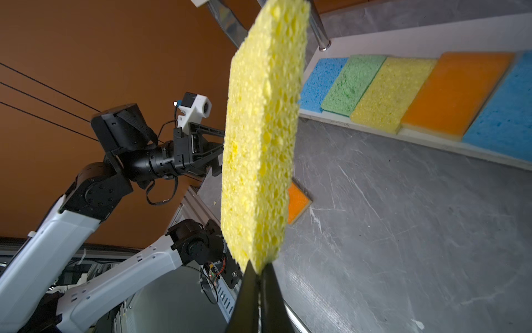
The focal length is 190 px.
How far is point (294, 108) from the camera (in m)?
0.079
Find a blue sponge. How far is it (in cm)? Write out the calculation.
Location: (327, 68)
Opposite edges: (307, 109), (333, 58)
Span in the image = sqrt((333 - 307)^2 + (109 - 58)^2) = 57 px
True span: about 12.3 cm
Distance from the camera = focal length * true span / span in the image = 190 * 12.3 / 57 = 41.0 cm
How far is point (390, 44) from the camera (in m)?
0.356
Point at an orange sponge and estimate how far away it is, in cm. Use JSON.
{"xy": [466, 74], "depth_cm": 25.1}
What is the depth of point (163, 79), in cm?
59.1
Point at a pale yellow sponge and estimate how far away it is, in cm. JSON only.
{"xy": [268, 59], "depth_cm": 7.0}
